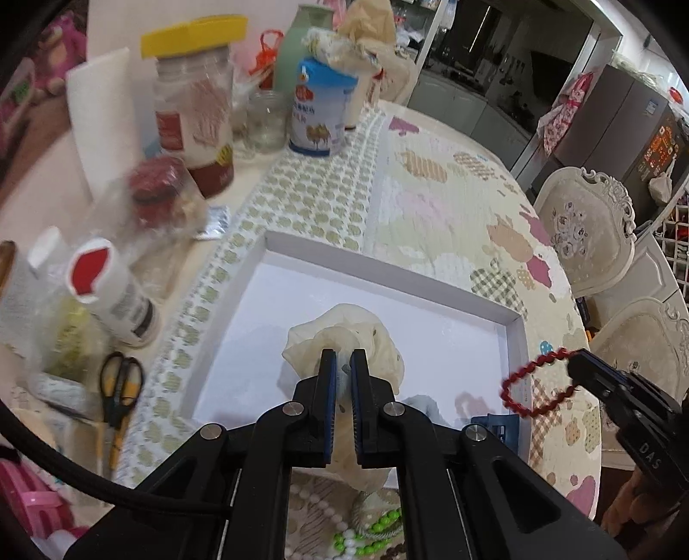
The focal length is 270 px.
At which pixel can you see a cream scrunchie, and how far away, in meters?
[344,329], 0.142 meters

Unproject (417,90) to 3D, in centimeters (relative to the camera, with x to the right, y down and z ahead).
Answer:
(84.5, -232.1, 237.0)

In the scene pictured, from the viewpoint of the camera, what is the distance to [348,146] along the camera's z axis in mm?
471

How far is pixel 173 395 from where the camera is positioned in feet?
0.619

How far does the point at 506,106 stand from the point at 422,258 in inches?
134.11

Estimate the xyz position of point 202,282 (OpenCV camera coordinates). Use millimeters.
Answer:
(-154, -7, 258)

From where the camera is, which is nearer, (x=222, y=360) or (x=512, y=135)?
(x=222, y=360)

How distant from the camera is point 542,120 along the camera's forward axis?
47.29 inches

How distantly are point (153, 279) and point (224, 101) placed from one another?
0.740ft

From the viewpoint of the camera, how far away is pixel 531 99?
1869 millimetres

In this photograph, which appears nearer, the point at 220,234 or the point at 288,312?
the point at 288,312

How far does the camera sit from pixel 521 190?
23.77 inches

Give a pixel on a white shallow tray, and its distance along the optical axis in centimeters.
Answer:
(387, 269), 28.7 centimeters

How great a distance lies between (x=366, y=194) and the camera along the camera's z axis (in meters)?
0.395

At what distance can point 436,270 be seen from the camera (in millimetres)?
341

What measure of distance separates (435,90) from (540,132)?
162.8 centimetres

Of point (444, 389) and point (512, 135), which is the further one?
point (512, 135)

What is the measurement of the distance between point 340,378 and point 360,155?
449mm

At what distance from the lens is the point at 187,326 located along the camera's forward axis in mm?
228
